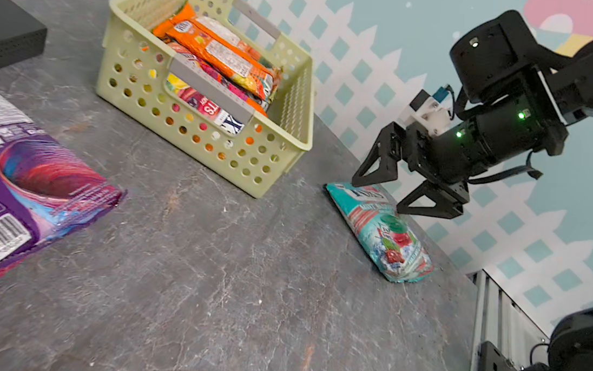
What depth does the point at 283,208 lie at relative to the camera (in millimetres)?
417

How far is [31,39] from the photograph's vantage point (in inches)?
12.12

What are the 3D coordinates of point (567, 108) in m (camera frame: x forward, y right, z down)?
(0.362, 0.238, -0.061)

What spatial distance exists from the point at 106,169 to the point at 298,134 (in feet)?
0.659

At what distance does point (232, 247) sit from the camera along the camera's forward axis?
322 mm

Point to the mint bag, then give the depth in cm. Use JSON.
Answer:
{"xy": [386, 239], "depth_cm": 46.6}

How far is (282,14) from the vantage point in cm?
78.4

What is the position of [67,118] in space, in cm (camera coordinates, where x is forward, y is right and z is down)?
(30.0, -19.8, -5.4)

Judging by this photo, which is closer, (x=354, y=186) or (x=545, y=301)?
(x=354, y=186)

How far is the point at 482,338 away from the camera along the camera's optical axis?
0.511 metres

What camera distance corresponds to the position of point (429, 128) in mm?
495

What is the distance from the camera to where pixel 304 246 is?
0.393 m

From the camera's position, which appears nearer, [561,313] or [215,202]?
[215,202]

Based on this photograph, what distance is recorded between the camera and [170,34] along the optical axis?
444 mm

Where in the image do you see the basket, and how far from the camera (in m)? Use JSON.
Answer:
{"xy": [180, 135], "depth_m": 0.356}

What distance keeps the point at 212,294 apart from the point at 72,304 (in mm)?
101

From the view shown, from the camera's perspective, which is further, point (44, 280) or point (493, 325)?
point (493, 325)

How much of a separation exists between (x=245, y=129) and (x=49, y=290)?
21.0cm

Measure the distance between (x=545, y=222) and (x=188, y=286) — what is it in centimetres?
60.5
